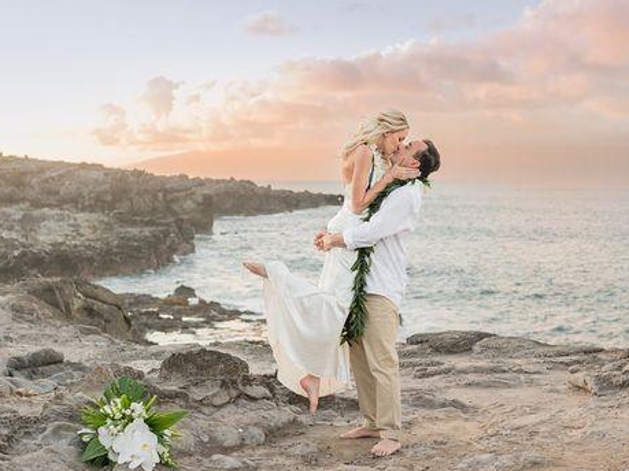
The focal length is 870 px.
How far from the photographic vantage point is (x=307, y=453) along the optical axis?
707 centimetres

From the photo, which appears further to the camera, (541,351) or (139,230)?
(139,230)

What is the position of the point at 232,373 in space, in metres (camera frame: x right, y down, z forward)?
(-0.81, 1.36, 8.65)

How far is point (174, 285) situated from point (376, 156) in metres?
31.7

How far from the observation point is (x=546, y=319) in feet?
113

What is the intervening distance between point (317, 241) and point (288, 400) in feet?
7.29

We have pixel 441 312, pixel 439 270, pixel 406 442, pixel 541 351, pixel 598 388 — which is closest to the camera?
pixel 406 442

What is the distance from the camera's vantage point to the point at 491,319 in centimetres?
3418

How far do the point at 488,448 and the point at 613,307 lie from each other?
33.7 meters

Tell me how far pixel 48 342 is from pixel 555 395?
8690 millimetres

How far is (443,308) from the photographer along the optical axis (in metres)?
36.5

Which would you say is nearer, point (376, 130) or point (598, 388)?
point (376, 130)

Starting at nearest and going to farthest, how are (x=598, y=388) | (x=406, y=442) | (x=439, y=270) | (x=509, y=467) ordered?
(x=509, y=467) < (x=406, y=442) < (x=598, y=388) < (x=439, y=270)

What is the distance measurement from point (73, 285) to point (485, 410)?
13256mm

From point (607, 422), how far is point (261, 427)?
308 cm

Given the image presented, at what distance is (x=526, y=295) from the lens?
41.7 metres

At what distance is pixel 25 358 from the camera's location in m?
11.9

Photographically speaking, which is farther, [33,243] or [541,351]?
[33,243]

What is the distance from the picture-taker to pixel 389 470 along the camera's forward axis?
6.58 metres

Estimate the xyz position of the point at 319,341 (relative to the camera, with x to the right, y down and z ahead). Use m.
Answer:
(0.05, 0.86, 7.09)

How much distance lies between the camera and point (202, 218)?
71.5 m

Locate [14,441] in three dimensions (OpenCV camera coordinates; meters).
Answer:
(-2.07, 1.43, 6.14)

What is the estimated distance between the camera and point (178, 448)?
690cm
